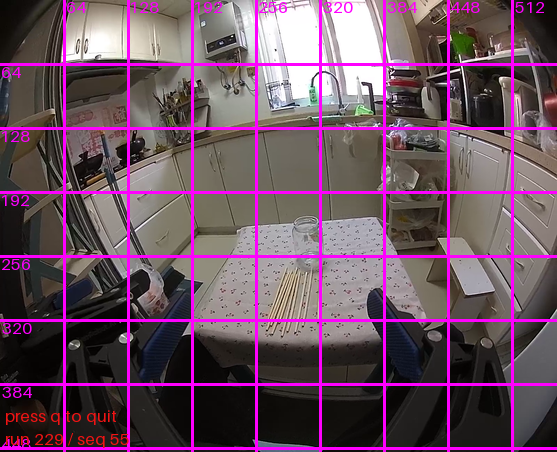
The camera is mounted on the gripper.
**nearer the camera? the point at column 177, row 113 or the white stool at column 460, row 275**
Closer: the white stool at column 460, row 275

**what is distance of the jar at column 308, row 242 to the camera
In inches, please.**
The camera is 22.2 inches from the jar at column 308, row 242.

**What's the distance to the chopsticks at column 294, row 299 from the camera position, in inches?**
19.3 inches from the camera.

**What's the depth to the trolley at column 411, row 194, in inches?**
That's 39.2 inches.

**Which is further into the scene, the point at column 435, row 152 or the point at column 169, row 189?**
The farther one is the point at column 169, row 189.

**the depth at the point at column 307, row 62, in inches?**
That's 56.4 inches.

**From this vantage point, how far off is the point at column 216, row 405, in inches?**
The depth is 12.0 inches.

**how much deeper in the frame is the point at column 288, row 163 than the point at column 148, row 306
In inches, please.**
The point at column 288, row 163 sits 22.1 inches further back.

